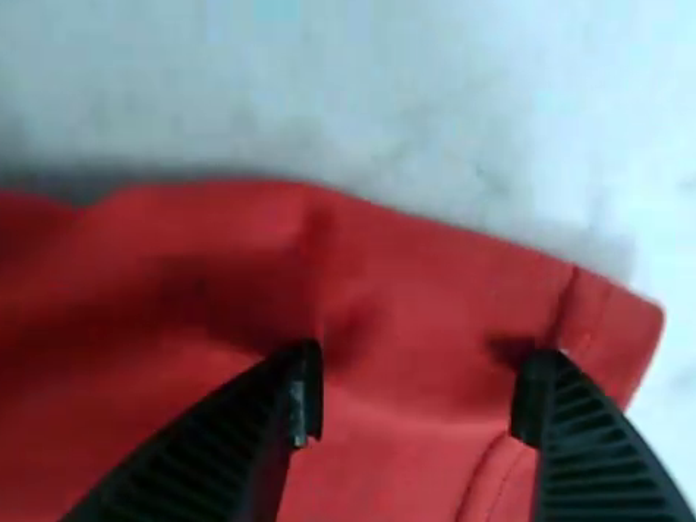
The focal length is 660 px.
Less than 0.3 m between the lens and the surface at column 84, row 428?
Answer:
Yes
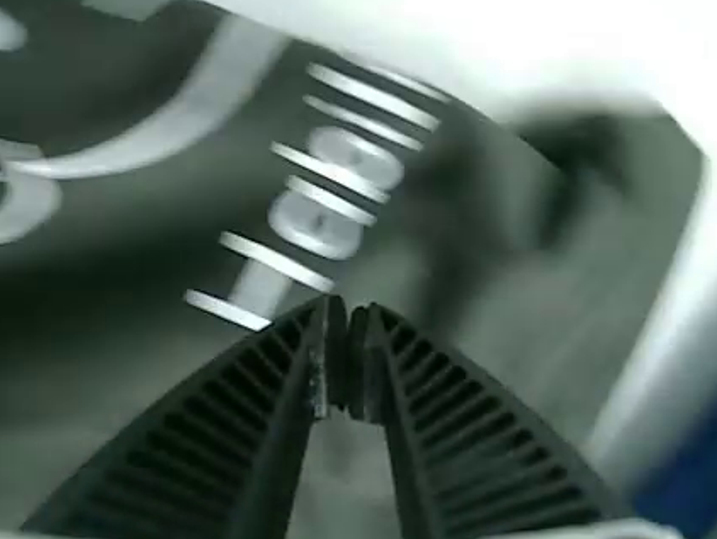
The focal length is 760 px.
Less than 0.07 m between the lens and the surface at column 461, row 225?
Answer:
No
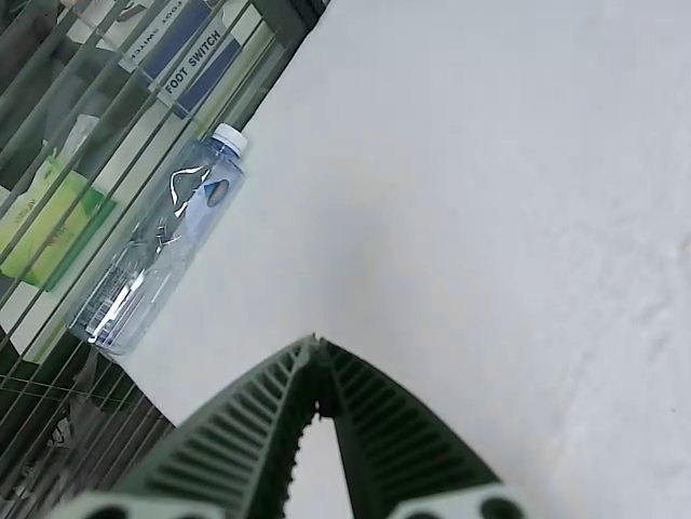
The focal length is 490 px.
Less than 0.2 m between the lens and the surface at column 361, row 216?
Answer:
No
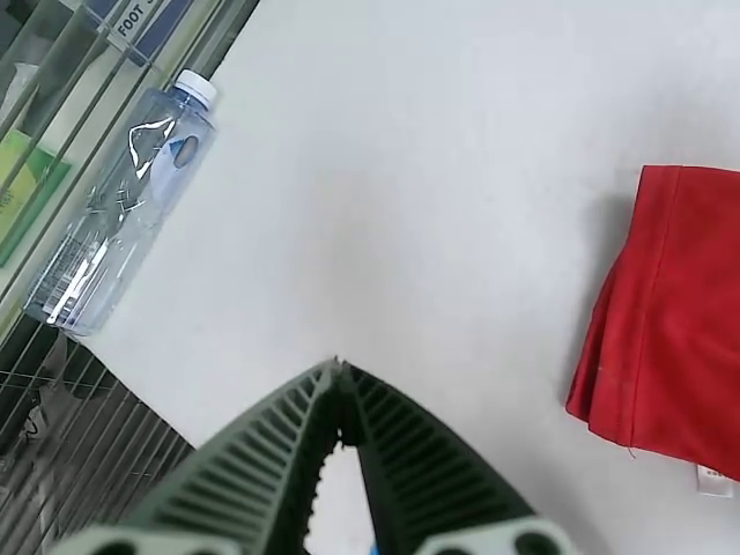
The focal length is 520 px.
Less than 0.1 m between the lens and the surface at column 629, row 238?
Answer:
No
